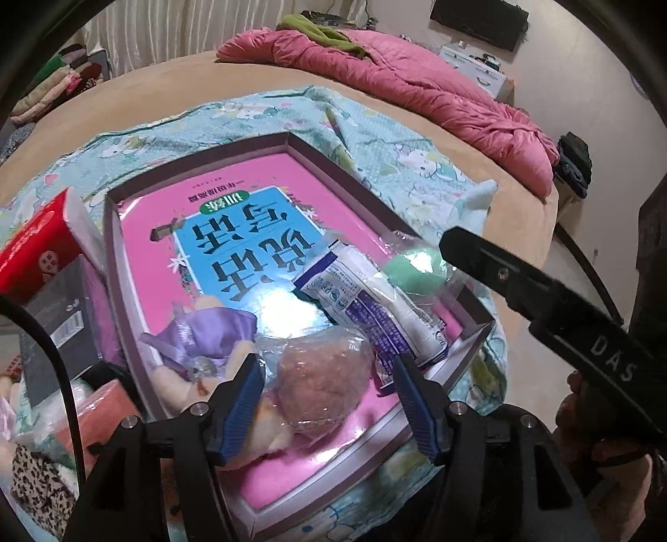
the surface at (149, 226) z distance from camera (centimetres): 18.2
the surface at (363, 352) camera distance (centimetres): 13.5
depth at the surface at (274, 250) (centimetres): 19.7
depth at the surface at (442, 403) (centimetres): 7.8
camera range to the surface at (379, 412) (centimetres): 14.7
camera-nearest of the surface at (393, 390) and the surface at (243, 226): surface at (393, 390)
